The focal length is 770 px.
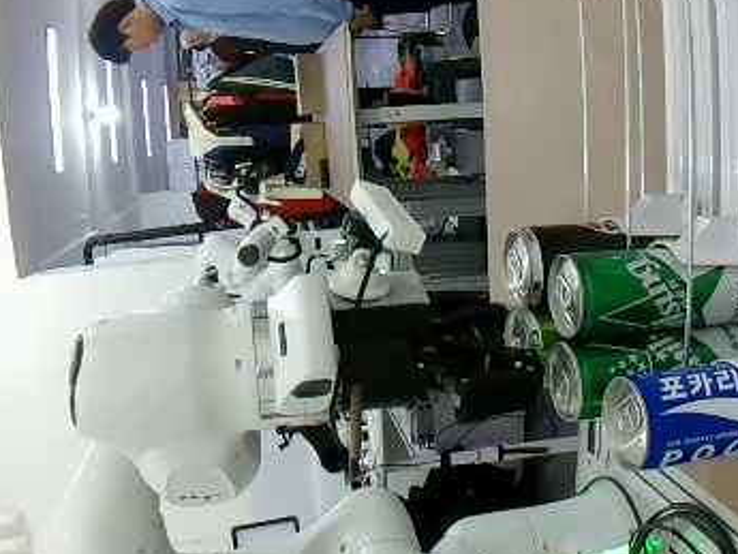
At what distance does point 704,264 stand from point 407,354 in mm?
202

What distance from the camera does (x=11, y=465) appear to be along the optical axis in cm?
408.8

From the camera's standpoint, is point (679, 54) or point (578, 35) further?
point (578, 35)

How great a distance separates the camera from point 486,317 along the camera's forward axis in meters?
0.57

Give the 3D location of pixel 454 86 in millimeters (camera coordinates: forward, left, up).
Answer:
(3151, -352, 798)

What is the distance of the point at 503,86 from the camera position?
0.96 meters

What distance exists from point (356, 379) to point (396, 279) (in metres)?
0.07

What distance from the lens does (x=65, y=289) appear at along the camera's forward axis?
4.05m

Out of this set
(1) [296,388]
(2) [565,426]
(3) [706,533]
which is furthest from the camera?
(2) [565,426]

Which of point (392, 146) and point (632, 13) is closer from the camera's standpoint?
point (632, 13)

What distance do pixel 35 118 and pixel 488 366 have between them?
14.498 feet

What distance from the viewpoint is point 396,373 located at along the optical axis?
1.641 ft

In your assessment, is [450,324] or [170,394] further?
[450,324]

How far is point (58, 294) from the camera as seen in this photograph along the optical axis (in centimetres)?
403.8

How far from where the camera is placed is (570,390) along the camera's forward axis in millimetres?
474

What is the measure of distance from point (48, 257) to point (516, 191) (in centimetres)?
404.8

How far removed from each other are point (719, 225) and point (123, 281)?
398.2 centimetres

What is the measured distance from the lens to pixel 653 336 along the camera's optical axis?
467 mm

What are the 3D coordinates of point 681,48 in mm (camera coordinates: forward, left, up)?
(540, -234, 179)

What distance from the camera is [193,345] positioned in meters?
0.48

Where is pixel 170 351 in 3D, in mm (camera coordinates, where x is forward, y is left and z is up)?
(479, 126, -46)

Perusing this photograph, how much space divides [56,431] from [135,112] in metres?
3.13

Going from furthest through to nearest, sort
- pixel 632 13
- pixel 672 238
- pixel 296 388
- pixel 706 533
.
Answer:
pixel 706 533
pixel 632 13
pixel 672 238
pixel 296 388
